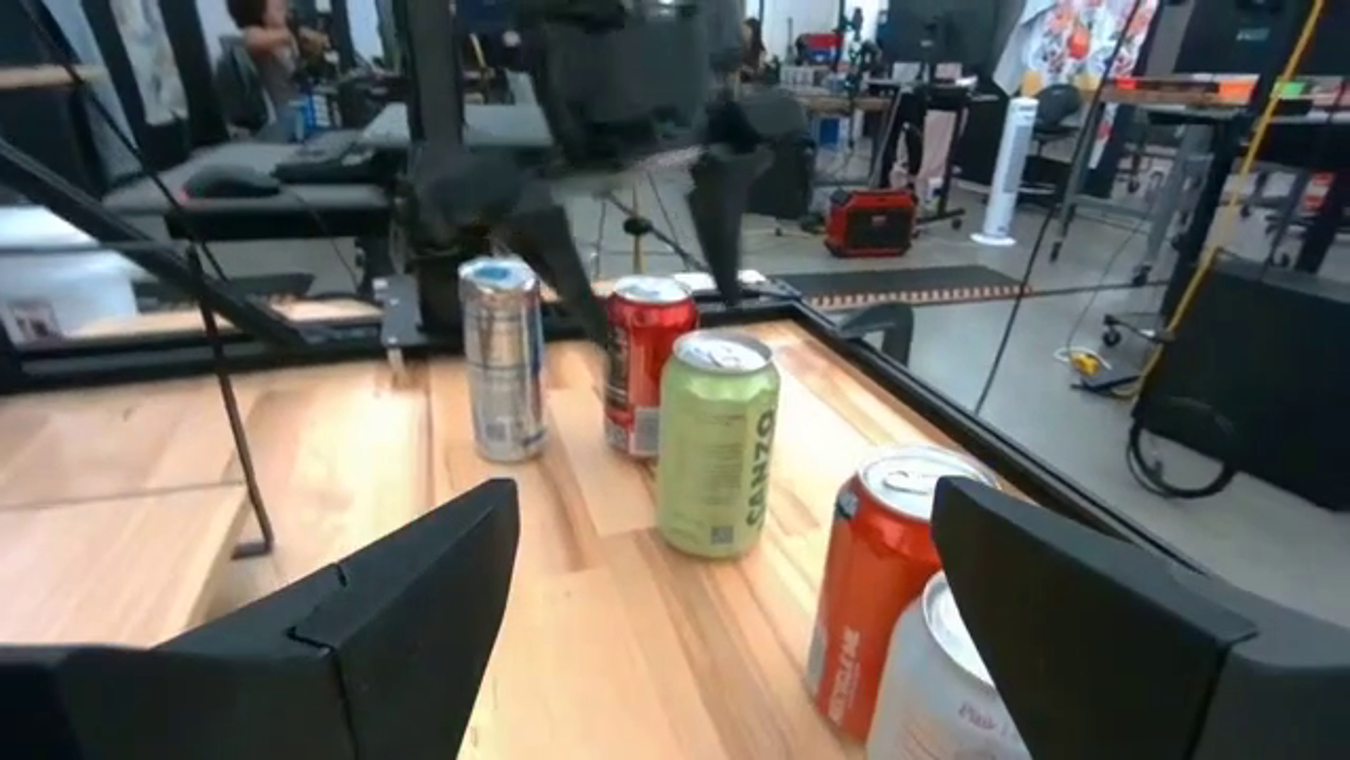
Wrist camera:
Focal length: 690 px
For the green can seen at (720, 378) to get to the silver can seen at (498, 283), it must be dragged across the image to the left.
To get the red can seen at (654, 313) to the position of the silver can seen at (498, 283), move it in camera terms 3.9 inches left, 0.7 inches up and 0.3 inches back.
